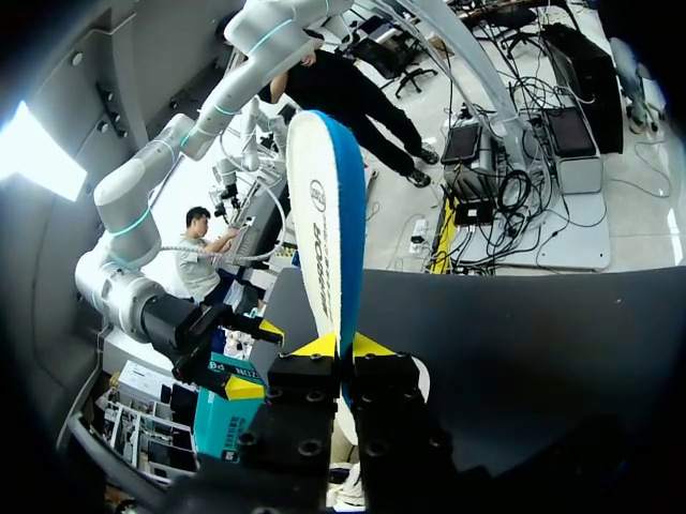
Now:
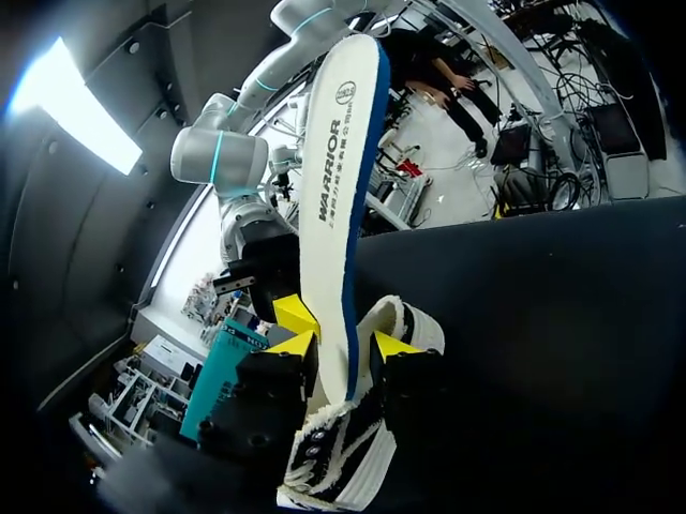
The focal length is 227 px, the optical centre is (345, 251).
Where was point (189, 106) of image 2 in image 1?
[129, 116]
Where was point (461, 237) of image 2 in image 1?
[434, 290]
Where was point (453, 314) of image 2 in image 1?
[433, 356]
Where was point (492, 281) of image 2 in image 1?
[462, 332]
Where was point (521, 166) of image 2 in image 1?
[472, 167]
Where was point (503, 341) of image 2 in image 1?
[472, 376]
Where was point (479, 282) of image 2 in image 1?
[452, 332]
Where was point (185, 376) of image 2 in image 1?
[165, 398]
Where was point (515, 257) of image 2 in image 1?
[479, 314]
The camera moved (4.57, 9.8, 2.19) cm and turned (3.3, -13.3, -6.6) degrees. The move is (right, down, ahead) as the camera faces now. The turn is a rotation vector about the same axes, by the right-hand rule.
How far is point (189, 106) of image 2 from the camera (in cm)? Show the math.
Match in image 1: (129, 116)
Lens distortion: too large to triangulate
Estimated depth ≈ 212.7 cm
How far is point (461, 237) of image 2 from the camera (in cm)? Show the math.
Match in image 1: (434, 290)
Lens distortion: too large to triangulate
Estimated depth ≈ 22.0 cm
